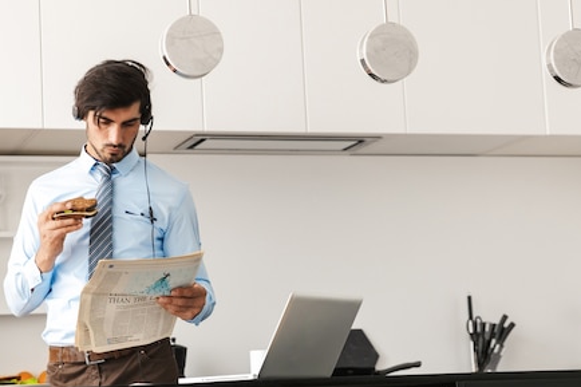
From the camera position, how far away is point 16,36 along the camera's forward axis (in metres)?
4.05

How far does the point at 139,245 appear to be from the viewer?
2967 mm

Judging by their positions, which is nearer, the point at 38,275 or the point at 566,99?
the point at 38,275

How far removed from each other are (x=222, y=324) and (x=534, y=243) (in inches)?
54.6

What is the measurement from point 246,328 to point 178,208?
1698 mm

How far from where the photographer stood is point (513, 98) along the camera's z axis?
4630mm

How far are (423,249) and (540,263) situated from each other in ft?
1.70

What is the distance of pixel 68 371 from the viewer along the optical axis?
2.78 meters

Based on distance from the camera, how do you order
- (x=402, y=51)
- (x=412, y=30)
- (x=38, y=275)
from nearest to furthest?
1. (x=38, y=275)
2. (x=402, y=51)
3. (x=412, y=30)

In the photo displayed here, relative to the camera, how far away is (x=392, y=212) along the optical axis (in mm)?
4936

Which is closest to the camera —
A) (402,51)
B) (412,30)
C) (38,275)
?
(38,275)

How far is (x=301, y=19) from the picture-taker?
442 cm

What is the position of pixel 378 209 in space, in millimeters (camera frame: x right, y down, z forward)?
(346, 63, 4914)

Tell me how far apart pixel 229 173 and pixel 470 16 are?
1076 mm

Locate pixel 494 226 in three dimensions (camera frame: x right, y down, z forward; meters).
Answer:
(0.83, 0.14, 5.08)

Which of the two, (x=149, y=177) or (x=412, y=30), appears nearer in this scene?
(x=149, y=177)

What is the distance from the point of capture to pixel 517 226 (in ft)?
16.8

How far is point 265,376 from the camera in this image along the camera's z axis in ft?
8.05

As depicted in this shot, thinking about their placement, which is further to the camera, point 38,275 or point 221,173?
point 221,173

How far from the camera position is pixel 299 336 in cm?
243

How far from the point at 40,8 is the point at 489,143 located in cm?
182

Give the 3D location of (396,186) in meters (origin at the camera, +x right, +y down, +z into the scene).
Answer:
(0.42, -0.03, 4.95)

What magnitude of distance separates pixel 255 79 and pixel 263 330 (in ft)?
3.21
